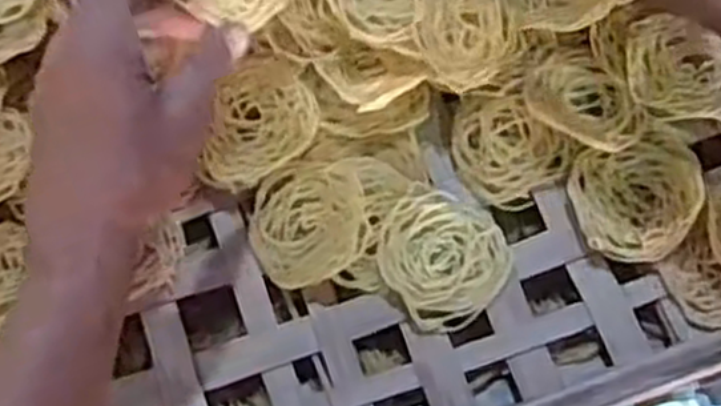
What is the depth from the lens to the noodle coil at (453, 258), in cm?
51.4
